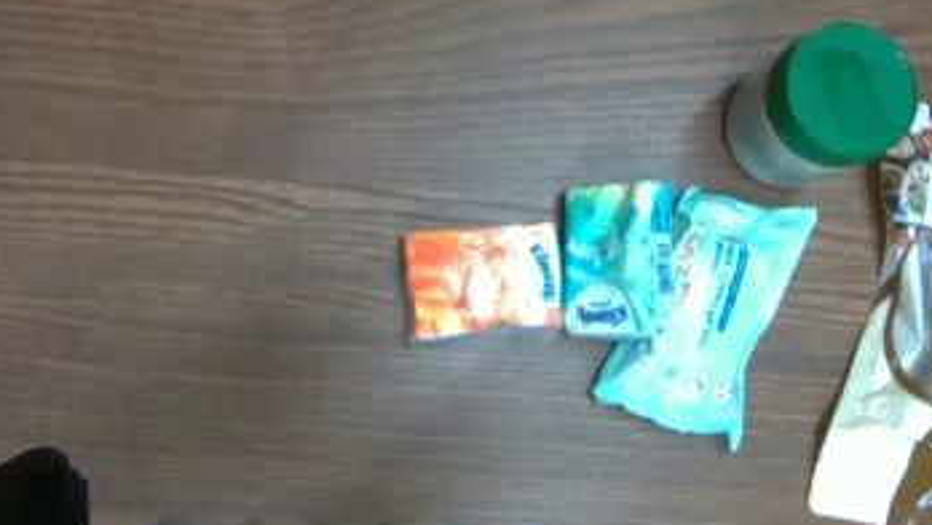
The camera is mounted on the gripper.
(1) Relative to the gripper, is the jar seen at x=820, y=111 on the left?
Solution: No.
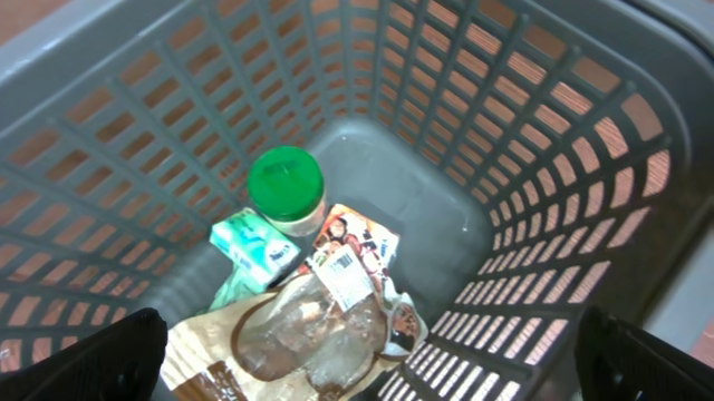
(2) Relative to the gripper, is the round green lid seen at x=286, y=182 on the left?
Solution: Yes.
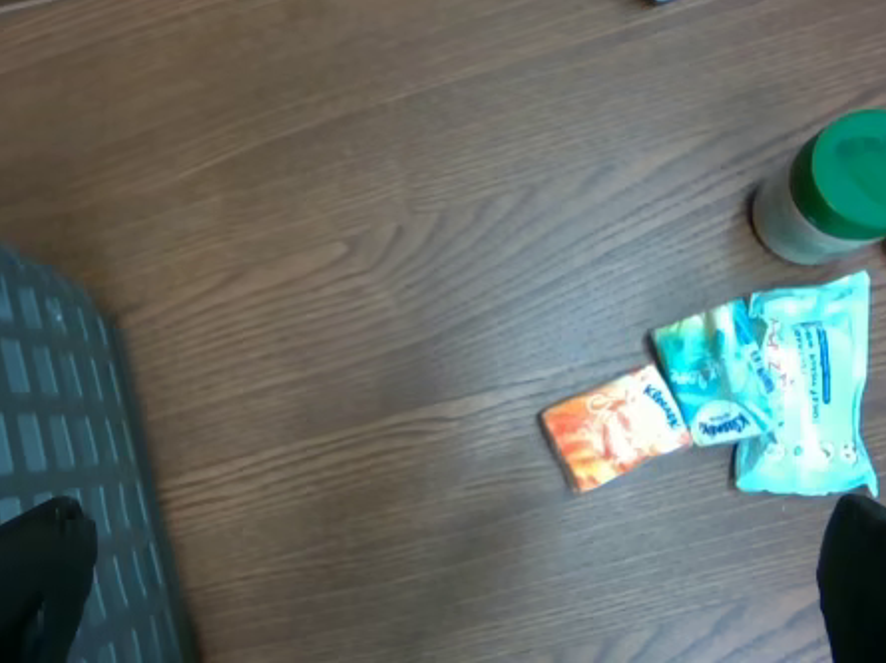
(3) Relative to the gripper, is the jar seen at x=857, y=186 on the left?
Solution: No.
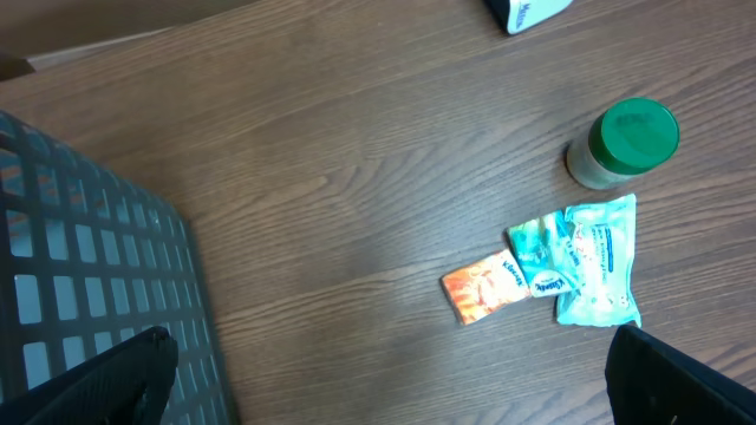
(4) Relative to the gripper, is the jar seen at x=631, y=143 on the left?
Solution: No.
